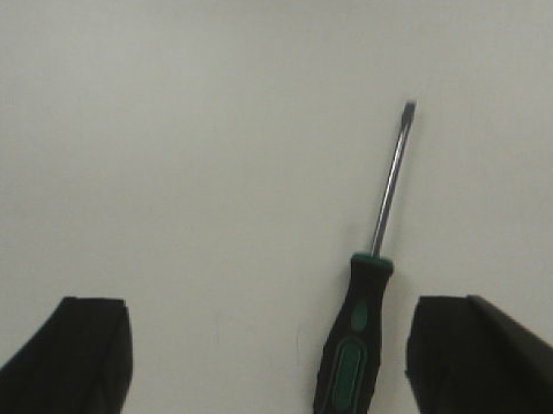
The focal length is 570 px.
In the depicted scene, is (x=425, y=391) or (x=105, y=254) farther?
(x=105, y=254)

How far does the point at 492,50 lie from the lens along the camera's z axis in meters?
0.364

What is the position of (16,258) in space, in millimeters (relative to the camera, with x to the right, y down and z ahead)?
(-179, 36, 398)

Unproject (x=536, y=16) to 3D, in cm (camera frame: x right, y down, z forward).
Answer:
(16.4, -12.1, 36.3)

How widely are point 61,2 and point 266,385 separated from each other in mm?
320

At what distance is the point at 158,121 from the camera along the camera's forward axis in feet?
1.311

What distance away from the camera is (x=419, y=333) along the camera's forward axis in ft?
0.354

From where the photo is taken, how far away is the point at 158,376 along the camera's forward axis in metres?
0.363

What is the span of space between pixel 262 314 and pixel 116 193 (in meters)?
0.132

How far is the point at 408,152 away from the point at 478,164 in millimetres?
42

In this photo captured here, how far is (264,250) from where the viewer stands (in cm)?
36.5

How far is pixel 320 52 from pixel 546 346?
0.320 meters

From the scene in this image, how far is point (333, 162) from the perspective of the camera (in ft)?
1.209

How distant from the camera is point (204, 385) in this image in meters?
0.356

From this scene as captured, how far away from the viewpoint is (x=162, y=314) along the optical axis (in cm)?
37.0

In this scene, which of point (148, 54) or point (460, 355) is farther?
point (148, 54)

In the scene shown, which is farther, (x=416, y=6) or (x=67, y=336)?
(x=416, y=6)
